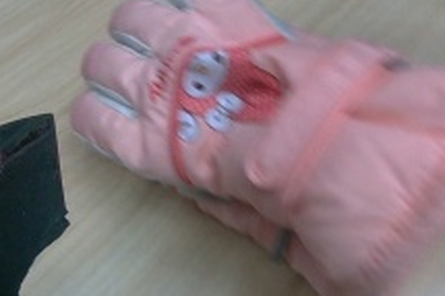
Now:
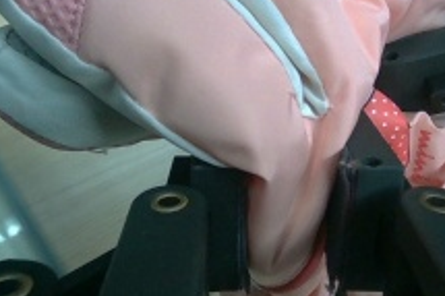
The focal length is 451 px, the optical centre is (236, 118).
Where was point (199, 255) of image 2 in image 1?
on the gripper
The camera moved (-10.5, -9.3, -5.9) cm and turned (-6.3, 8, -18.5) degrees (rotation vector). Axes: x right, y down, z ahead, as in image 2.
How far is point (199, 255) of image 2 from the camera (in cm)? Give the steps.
Same point in image 1: it moves with the camera, so can't triangulate
Depth by eye ≈ 6.1 cm
